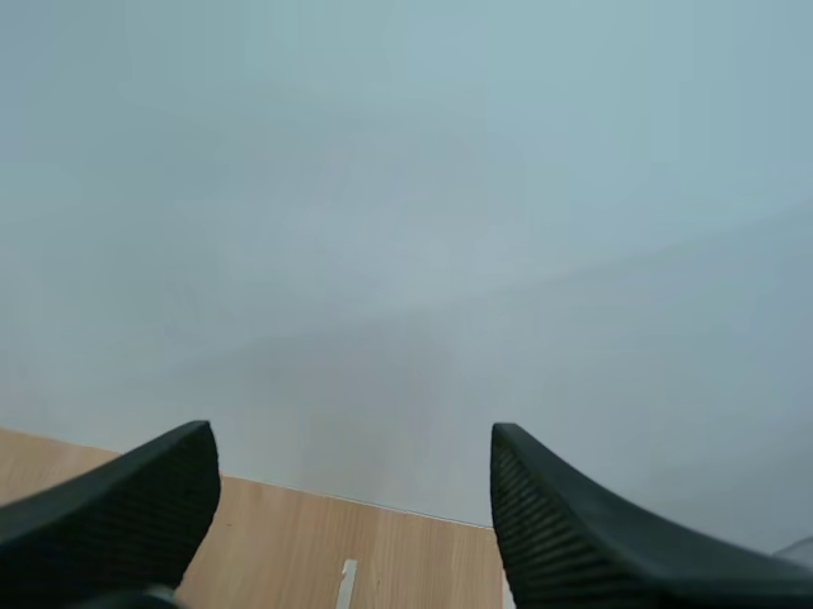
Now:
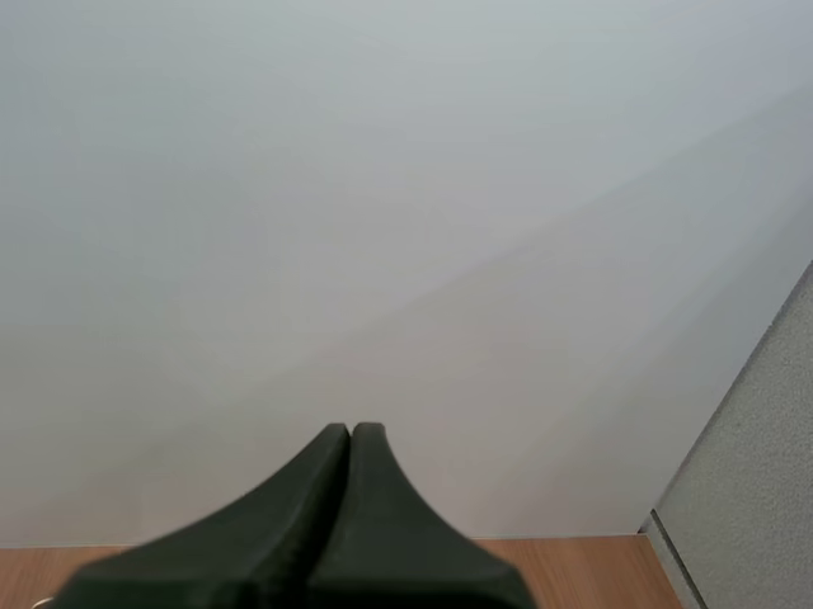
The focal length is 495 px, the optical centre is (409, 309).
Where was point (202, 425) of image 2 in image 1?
[242, 361]
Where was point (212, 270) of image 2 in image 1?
[286, 163]
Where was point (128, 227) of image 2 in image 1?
[166, 68]
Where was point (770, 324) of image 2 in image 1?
out of view
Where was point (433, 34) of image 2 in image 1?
out of view
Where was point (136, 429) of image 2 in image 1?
[161, 348]
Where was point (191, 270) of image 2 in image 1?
[254, 157]
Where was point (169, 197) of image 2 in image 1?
[235, 24]
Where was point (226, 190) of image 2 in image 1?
[332, 29]
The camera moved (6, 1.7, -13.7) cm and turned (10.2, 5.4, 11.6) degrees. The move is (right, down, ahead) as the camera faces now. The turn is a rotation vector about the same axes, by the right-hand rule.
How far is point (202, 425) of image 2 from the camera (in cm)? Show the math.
Match in image 1: (242, 361)
Lens distortion: small
Without the rotation = (242, 361) rotated by (-10.2, -5.4, -11.6) degrees = (204, 497)
Disparity in y = 497 - 425 = 72 px
Pixels from centre = 497 - 309 = 188 px
Depth = (focal length × move down - pixels from centre × move ahead) / disparity = (495 × 1.7 - 188 × (-13.7)) / 72 = (841.5 - (-2575.6)) / 72 = 3417.1 / 72 = 47.5 cm
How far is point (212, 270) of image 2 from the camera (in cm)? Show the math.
Match in image 1: (286, 163)
Lens distortion: small
Without the rotation = (286, 163) rotated by (-10.2, -5.4, -11.6) degrees = (222, 283)
Disparity in y = 283 - 270 = 13 px
Pixels from centre = 283 - 309 = -26 px
Depth = (focal length × move down - pixels from centre × move ahead) / disparity = (495 × 1.7 - (-26) × (-13.7)) / 13 = (841.5 - 356.2) / 13 = 485.3 / 13 = 37.3 cm
